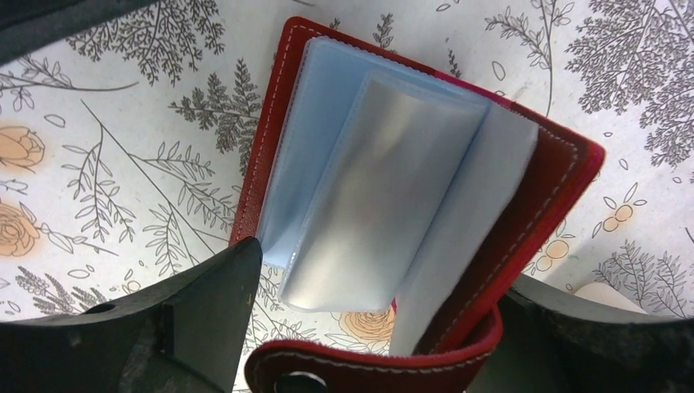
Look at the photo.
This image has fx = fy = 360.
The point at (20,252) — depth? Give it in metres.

0.154

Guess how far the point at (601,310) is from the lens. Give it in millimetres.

70

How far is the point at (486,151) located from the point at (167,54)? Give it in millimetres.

117

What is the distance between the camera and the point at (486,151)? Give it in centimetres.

10.0

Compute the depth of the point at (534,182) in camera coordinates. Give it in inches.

3.1

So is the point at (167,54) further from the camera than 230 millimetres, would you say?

no

